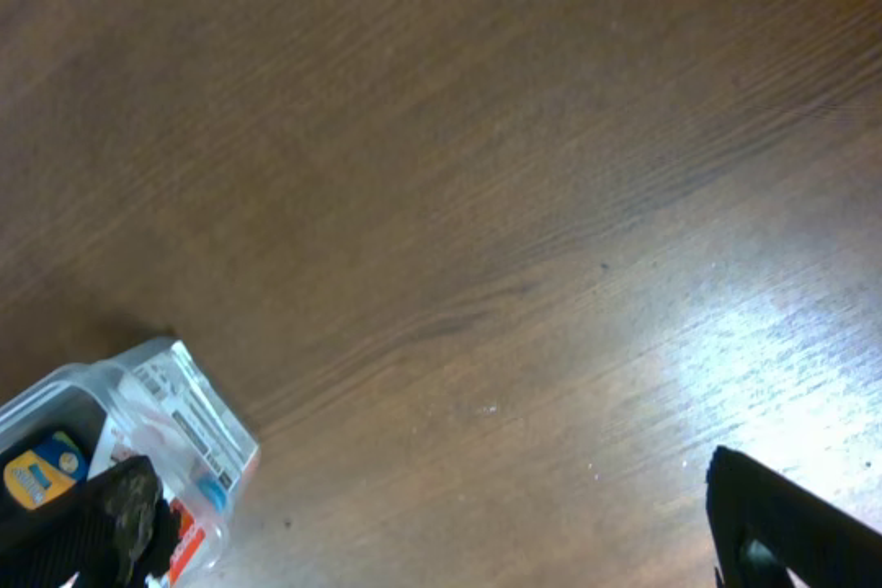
Prompt: How much does the wrist need to advance for the fingertips to be even with the container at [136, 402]?
[A] 0.060m
[B] 0.038m
[C] 0.096m
[D] 0.154m
Response: [D] 0.154m

Prompt: What lateral offset do the fingertips have to make up to be aligned with the container?
[A] 0.146m to the right
[B] 0.146m to the left
Response: [B] 0.146m to the left

